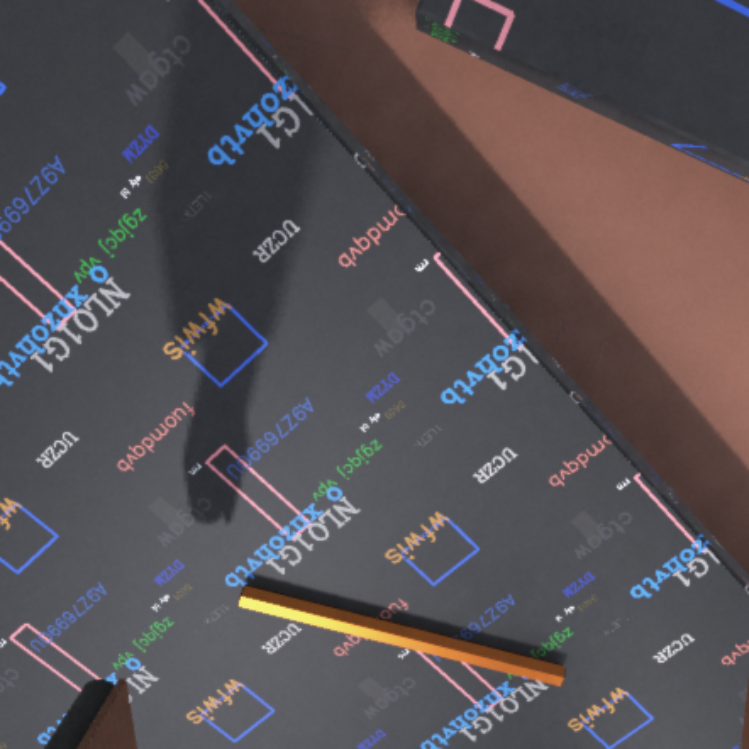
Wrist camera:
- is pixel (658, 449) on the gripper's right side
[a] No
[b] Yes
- b
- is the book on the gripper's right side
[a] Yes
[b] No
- b
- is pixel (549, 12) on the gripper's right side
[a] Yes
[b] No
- a
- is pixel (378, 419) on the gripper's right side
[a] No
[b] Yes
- a
